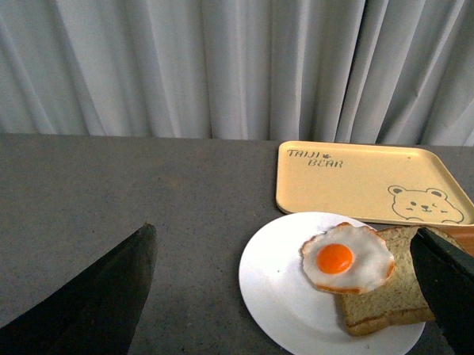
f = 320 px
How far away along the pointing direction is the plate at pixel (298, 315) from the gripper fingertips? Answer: Roughly 0.135m.
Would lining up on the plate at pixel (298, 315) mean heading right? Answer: Yep
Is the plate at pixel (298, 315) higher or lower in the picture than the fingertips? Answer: Lower.
